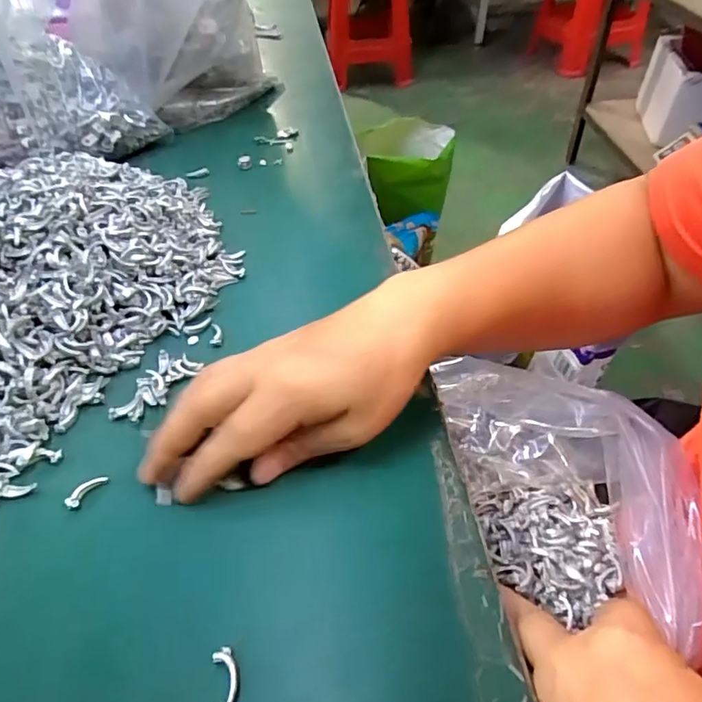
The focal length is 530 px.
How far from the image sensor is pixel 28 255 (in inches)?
13.13

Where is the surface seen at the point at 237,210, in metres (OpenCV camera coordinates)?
(-0.096, -0.119, 0.441)

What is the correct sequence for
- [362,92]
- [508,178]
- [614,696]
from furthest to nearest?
[362,92], [508,178], [614,696]

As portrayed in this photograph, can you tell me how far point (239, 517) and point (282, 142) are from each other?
1.282ft

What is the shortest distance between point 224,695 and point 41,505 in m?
0.133

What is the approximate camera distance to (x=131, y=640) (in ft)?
0.736

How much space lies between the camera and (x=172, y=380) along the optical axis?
314 mm

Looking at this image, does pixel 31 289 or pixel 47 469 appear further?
pixel 31 289

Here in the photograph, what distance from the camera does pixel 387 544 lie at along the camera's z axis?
250 millimetres

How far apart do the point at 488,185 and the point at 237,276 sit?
5.163ft

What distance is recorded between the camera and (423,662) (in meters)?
0.217

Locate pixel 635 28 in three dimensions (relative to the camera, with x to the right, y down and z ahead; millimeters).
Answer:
(1082, -1228, 1997)

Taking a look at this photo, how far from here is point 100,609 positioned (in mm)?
233

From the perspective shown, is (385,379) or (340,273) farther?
(340,273)

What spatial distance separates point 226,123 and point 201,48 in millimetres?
75

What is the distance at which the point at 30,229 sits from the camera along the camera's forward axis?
1.110 feet

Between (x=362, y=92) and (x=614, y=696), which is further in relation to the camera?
(x=362, y=92)

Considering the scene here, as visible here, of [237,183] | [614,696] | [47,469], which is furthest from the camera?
[237,183]

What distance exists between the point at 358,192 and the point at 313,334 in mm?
239

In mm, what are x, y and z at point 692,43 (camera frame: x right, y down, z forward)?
(814, -736, 1261)

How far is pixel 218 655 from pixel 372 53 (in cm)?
238.6

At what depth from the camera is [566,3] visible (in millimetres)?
2141

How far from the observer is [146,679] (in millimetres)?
214
